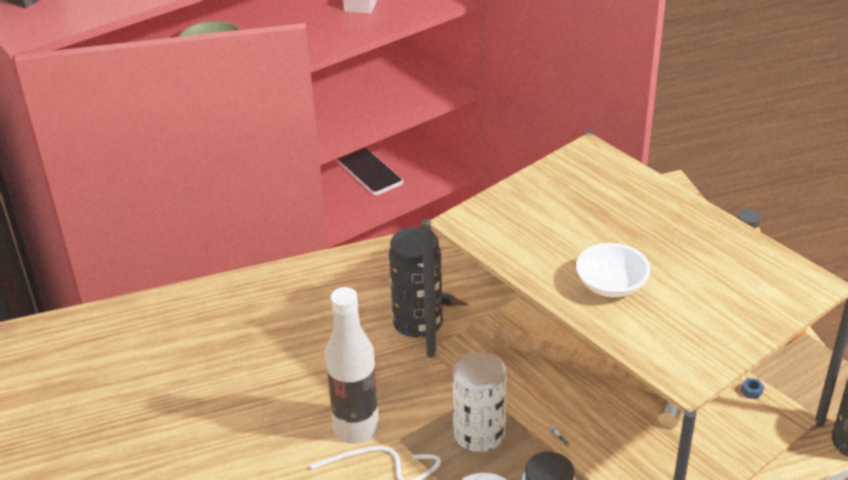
| the bowl at x=613, y=269 depth (from camera) (cm) | 147 |
| depth of the bottle at x=351, y=373 (cm) | 150 |
| the can at x=479, y=401 distance from lens (cm) | 150 |
| the point at x=582, y=86 depth from viewpoint (cm) | 218 |
| estimated depth of the point at x=485, y=235 (cm) | 153 |
| viewer distance to the nut at x=752, y=384 (cm) | 163 |
| distance the bottle at x=351, y=373 to the bowl at x=613, y=269 (cm) | 34 |
| estimated depth of the point at x=838, y=420 (cm) | 153 |
